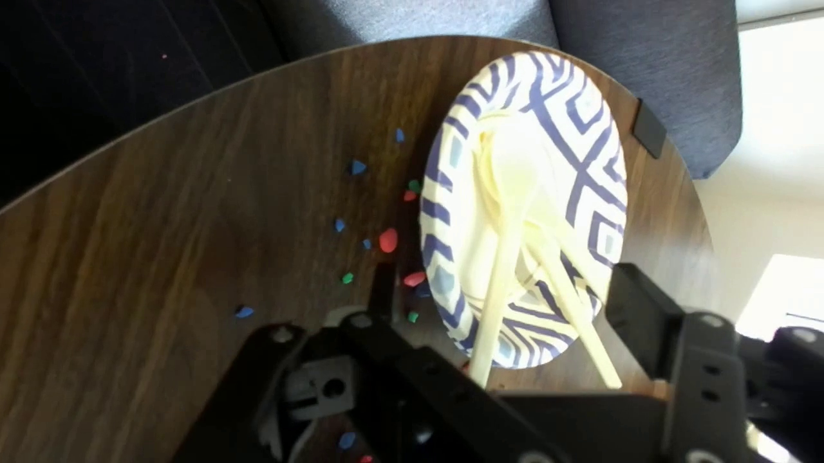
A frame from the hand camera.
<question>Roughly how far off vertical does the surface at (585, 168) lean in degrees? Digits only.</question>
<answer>30</answer>
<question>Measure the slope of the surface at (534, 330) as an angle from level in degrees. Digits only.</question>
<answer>63</answer>
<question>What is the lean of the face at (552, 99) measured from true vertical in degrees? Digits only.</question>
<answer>29</answer>
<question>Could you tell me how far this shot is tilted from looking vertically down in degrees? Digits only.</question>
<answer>39</answer>
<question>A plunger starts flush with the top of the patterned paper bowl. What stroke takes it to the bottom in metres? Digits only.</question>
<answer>0.034</answer>
